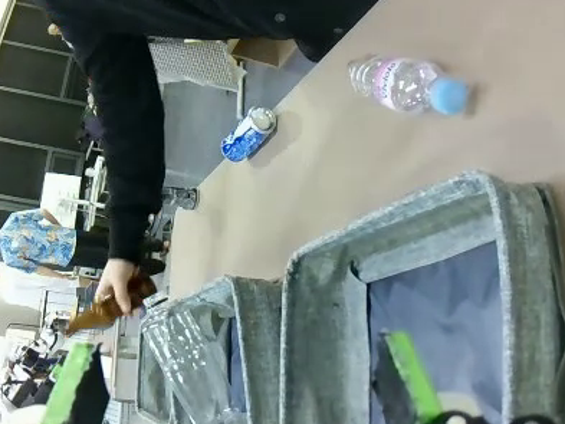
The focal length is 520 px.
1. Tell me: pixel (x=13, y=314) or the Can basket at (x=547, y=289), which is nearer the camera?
Can basket at (x=547, y=289)
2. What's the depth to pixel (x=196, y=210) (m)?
1.190
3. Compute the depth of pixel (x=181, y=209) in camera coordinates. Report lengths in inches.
51.1
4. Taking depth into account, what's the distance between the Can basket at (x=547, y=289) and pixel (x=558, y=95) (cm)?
15.6
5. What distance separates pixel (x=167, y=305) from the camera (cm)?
77.1
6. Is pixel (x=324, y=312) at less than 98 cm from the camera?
Yep.
